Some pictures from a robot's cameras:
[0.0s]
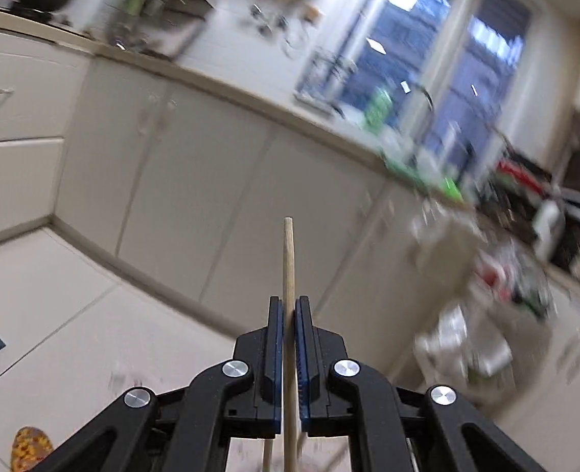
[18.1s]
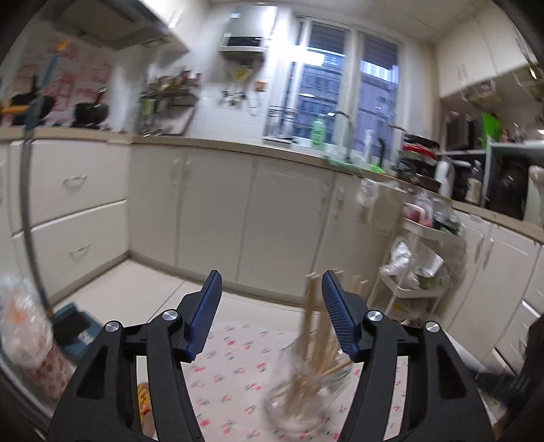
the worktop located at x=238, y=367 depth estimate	24.8 cm
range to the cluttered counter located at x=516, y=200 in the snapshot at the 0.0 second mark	107.7 cm
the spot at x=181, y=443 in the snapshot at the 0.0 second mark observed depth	5.2 cm
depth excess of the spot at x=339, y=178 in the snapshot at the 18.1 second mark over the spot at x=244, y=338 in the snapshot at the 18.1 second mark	60.4 cm
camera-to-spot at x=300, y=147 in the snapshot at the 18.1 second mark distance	144.5 cm
